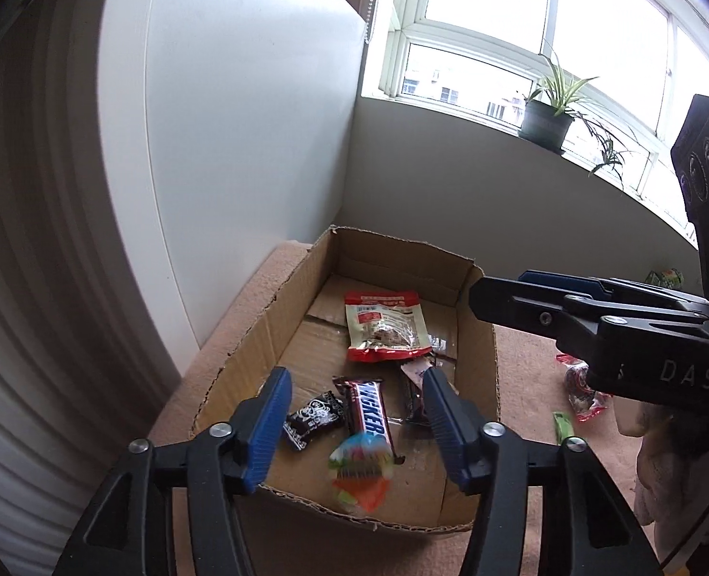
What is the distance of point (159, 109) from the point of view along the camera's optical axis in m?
0.122

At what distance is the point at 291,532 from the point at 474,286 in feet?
0.578

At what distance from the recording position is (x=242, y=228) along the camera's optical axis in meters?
0.283

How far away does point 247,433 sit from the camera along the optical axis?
6.8 centimetres

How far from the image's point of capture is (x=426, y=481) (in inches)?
6.46

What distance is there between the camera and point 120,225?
12.0cm

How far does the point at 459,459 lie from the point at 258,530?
15.1cm

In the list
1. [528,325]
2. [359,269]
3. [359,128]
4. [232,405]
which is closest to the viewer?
[528,325]

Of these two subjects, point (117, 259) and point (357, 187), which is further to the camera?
point (357, 187)

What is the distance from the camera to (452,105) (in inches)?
45.41

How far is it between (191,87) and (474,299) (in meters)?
0.214

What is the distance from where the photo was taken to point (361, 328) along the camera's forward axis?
25.7cm

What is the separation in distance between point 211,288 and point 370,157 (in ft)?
1.857

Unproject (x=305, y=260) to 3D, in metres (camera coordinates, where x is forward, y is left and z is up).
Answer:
(0.251, 0.043, 0.024)

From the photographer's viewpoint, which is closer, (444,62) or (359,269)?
(359,269)

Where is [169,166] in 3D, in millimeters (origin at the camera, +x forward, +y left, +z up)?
(153, 121, 81)

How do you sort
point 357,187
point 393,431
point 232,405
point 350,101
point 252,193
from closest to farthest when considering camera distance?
point 232,405
point 393,431
point 252,193
point 350,101
point 357,187

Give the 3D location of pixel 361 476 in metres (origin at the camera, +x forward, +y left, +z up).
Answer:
(0.127, -0.004, -0.095)

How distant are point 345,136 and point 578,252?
0.724 meters

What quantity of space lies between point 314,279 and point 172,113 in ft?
0.643

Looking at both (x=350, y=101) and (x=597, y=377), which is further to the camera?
(x=350, y=101)

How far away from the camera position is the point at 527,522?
13.7 centimetres

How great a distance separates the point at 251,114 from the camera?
231 millimetres
